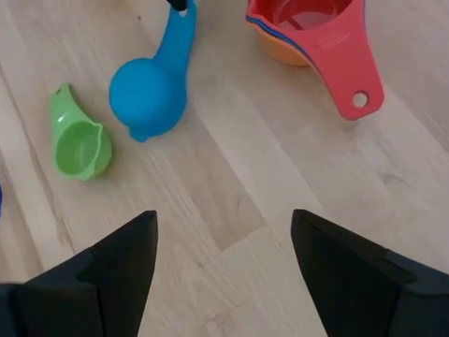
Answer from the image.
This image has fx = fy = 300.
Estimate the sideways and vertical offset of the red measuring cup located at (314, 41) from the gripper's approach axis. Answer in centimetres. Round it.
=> 7 right and 7 up
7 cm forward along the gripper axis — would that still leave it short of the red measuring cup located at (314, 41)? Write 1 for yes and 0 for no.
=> 1
